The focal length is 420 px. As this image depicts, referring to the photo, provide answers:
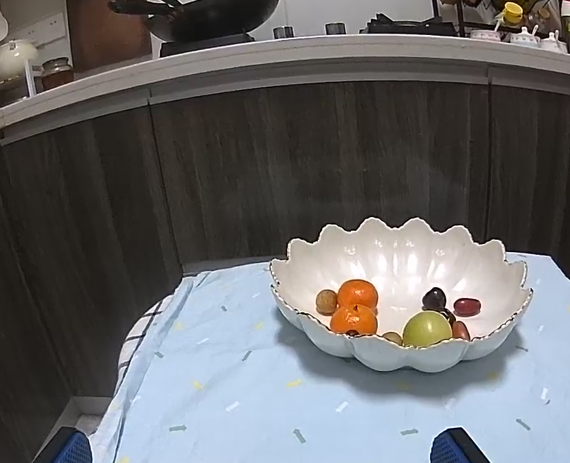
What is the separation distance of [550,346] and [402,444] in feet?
0.714

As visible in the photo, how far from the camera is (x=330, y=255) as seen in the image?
1.766 ft

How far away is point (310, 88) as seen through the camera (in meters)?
0.680

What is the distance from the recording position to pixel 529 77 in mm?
639

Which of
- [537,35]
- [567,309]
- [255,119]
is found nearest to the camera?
[567,309]

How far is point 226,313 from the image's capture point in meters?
0.500

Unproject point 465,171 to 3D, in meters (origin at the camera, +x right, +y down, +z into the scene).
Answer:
(0.321, -0.118, 0.709)

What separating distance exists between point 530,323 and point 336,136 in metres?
0.431

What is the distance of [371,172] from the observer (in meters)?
0.723

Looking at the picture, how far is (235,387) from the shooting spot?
36.8 cm

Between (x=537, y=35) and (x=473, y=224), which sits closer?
(x=473, y=224)

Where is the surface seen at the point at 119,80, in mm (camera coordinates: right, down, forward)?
(-275, -272, 660)

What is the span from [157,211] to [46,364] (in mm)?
480

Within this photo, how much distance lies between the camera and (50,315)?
85.5 centimetres

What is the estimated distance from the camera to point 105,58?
1.158m

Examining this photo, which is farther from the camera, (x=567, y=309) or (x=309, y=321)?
(x=567, y=309)

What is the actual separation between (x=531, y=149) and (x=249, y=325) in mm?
605

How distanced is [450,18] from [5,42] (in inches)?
54.53

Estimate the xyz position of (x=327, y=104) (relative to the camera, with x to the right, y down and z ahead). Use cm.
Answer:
(7.2, -21.6, 68.7)

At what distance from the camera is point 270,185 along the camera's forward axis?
0.740 meters

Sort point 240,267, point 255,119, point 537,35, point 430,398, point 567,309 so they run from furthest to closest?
point 537,35 → point 255,119 → point 240,267 → point 567,309 → point 430,398

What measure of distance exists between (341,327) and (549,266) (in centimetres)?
35.4

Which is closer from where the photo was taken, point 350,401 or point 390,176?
point 350,401
